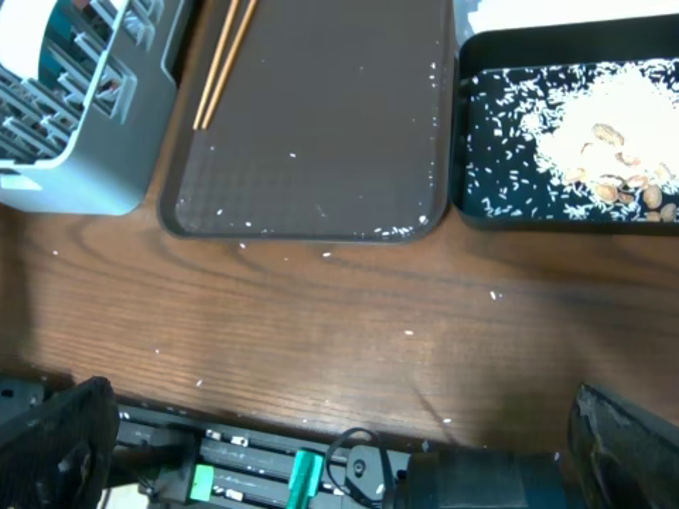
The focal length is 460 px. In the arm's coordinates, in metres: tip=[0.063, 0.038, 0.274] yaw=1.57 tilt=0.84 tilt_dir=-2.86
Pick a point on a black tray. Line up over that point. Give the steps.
Black tray: pixel (314, 164)
Spot straight below the gripper: (444, 428)
Offset right in the image ≈ -0.109 m
Offset up in the image ≈ 0.245 m
Image right, in the arm's axes = (cos(yaw), sin(yaw)) = (cos(1.57), sin(1.57)) = (0.001, 1.000)
Image up, in the arm's axes = (-sin(yaw), cos(yaw)) = (-1.000, 0.001)
Move = offset right × image right + offset up × image up = -0.109 × (0.001, 1.000) + 0.245 × (-1.000, 0.001) = (-0.245, -0.109) m
Goal = tip + move = (0.063, 0.038) + (-0.245, -0.109) = (-0.182, -0.071) m
Distance to move = √((-0.245)² + (-0.109)²) = 0.268 m
Lined up before the move (within 0.02 m)? 0.268 ≥ 0.02, so no
